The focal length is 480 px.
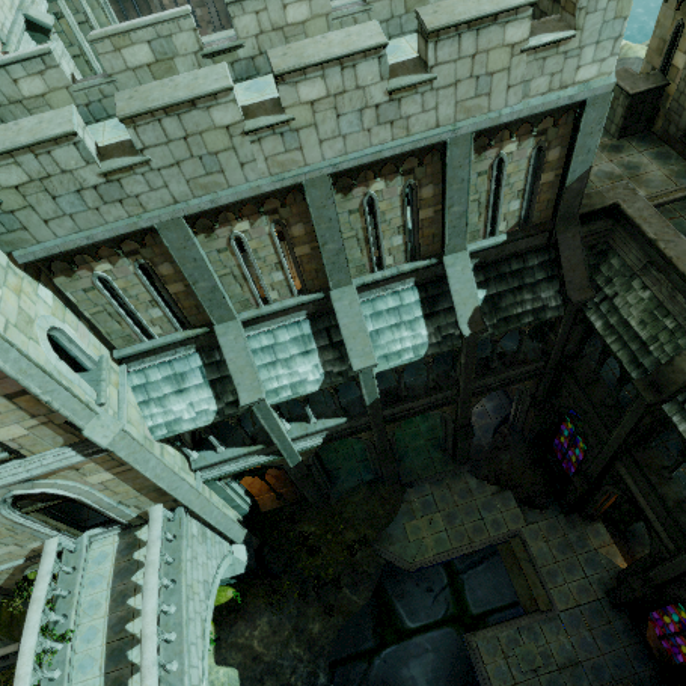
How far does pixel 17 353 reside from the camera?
29.9 ft

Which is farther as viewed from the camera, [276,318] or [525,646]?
[525,646]

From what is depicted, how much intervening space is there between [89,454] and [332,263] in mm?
7416

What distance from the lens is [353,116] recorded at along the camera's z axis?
31.5 feet

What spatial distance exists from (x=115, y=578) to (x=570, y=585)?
620 inches

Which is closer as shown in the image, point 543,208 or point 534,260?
point 543,208

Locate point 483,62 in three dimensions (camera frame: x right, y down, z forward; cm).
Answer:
(269, -532, 941)

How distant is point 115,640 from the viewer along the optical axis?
12807 mm

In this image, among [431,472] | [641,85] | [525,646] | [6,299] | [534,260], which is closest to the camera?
[6,299]

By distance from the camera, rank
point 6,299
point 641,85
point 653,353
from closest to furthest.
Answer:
point 6,299
point 653,353
point 641,85

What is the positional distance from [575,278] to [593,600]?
1218cm

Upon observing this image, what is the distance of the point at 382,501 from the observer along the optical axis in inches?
795

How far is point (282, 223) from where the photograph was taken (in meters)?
11.3

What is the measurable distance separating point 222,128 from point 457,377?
34.4 feet

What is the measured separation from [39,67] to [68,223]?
375 cm

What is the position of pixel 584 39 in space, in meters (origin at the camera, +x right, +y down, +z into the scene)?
(4.71, -5.87, 9.55)

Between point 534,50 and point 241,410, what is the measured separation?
11.1m

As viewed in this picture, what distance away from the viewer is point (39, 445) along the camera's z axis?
443 inches

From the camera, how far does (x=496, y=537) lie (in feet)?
61.6

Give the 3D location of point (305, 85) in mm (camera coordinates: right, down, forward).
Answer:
(-656, -4603, 8952)

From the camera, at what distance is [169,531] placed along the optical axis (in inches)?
570

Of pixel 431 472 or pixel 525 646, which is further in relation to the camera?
pixel 431 472

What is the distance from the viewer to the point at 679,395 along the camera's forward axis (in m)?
11.7
